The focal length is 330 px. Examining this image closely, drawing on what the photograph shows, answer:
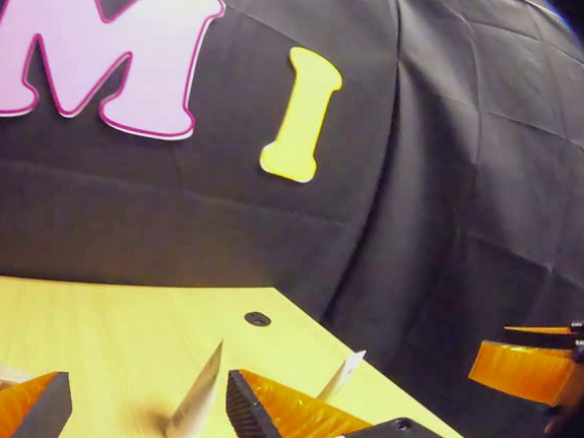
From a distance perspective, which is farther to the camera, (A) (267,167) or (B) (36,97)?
(A) (267,167)

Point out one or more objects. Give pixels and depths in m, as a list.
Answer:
- wooden table (132, 314): 0.481 m

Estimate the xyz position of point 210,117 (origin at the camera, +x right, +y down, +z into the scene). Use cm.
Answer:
(-12.4, -19.3, 50.9)

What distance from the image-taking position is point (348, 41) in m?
0.660

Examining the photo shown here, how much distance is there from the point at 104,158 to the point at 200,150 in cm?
16.4

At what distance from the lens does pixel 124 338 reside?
0.411 meters

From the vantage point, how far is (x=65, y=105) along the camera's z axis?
1.126 ft

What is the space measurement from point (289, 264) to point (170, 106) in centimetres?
50.5

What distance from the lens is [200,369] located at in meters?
0.416

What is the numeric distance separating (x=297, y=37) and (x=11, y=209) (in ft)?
2.091

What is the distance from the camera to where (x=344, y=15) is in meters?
0.634

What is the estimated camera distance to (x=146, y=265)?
1.833ft

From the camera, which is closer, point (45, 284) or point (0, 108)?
point (0, 108)

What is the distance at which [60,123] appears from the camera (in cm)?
35.2

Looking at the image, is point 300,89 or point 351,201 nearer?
point 300,89

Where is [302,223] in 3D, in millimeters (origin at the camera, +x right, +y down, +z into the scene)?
(24, 10, 754)

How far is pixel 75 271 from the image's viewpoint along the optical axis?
18.68 inches

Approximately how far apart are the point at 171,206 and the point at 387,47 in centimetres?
75.3
